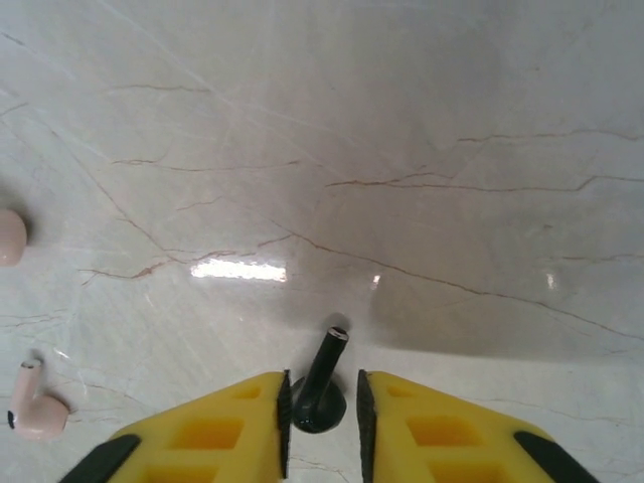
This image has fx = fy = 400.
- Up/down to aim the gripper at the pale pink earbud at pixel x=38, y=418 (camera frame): Down
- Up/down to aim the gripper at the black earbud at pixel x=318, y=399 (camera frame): Down
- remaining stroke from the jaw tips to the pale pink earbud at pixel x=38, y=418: 30 mm
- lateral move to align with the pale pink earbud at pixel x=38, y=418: Left by 102 mm
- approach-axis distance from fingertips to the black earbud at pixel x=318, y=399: 8 mm
